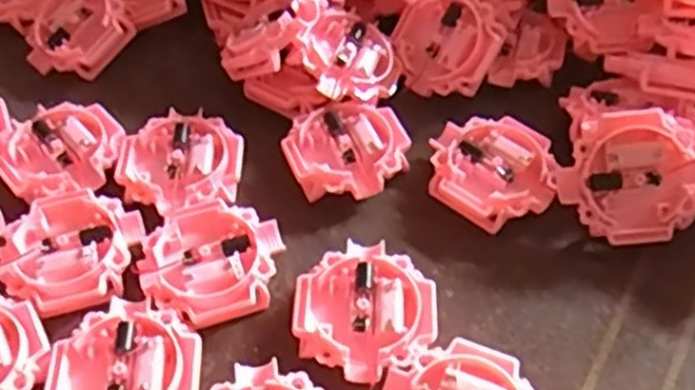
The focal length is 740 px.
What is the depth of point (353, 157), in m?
0.320
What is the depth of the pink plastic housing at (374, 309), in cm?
28.0
